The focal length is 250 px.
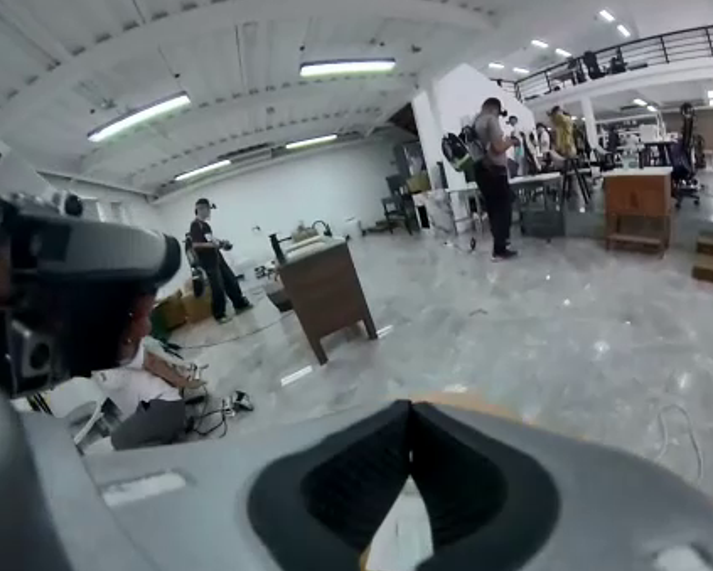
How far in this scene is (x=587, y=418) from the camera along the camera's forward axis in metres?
0.713

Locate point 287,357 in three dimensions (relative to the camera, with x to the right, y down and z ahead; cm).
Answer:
(-58.3, 60.0, 210.6)

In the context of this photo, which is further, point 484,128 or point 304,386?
point 484,128

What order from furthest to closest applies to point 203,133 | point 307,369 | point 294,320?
point 203,133 > point 294,320 > point 307,369

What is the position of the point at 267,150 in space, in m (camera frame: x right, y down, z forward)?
(-2.068, -2.942, 5.251)

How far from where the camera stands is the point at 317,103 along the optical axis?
398.8cm

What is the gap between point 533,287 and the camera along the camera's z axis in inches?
69.53

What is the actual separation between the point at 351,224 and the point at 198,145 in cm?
352.0

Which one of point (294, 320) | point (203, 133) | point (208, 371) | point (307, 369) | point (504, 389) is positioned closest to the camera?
point (504, 389)

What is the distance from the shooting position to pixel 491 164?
2.093m

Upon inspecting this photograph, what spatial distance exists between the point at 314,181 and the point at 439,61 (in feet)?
11.522

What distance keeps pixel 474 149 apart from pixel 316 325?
2.153 m

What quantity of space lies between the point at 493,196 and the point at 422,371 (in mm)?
1948

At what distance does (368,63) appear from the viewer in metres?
2.419

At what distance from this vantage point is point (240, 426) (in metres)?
1.481

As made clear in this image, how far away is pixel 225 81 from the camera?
99.93 inches

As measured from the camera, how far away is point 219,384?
201.0 centimetres

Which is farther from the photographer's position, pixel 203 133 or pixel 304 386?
pixel 203 133

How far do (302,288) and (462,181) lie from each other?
3660mm

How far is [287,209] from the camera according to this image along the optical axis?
5618mm

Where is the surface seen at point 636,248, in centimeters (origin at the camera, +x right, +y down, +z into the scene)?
(273.3, -35.3, 157.7)

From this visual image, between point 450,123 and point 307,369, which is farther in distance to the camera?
point 450,123

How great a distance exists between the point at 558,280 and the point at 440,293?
1058mm
